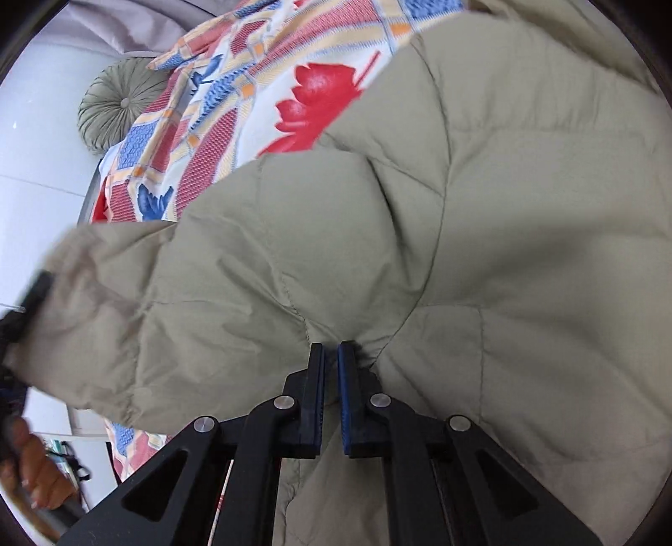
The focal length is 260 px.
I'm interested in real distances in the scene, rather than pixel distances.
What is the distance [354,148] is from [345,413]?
115mm

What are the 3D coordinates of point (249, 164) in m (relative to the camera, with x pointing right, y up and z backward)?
(-0.056, 0.072, -0.153)

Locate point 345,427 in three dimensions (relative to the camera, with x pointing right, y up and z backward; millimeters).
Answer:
(3, -46, -68)

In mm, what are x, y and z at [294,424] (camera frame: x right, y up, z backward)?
(-13, -47, -70)

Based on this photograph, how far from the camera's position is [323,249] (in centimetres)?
10.8

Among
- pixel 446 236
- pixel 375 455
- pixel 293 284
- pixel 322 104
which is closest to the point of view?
pixel 375 455

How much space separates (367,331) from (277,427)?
56 millimetres

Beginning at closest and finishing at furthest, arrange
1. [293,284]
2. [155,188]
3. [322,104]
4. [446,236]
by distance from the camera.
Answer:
[446,236] → [293,284] → [322,104] → [155,188]

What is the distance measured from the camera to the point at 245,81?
229 mm

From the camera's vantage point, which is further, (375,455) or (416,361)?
(416,361)

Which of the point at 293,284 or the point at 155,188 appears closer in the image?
the point at 293,284

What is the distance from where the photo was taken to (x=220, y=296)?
0.133 metres

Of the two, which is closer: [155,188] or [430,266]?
[430,266]

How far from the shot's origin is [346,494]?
78mm

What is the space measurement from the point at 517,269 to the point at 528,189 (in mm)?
29

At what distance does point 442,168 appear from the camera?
0.091 m

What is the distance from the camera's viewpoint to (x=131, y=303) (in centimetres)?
15.6

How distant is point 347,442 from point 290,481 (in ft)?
0.247

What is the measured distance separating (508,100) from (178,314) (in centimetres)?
21.6

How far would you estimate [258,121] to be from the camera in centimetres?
20.3

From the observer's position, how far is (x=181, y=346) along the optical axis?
14.2cm

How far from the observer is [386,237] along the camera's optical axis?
95 mm

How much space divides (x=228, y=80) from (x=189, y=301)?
317 mm
